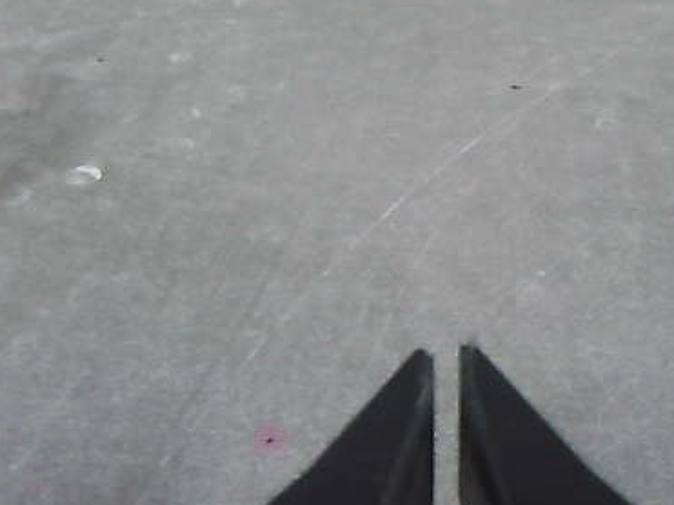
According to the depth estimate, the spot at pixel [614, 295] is 309 mm from the camera.
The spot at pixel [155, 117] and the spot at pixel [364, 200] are 120 mm apart.
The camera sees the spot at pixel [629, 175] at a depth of 372 mm.
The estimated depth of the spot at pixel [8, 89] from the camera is 424 mm.
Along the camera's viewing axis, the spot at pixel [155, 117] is 407 mm out.
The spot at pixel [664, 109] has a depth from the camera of 422 mm.
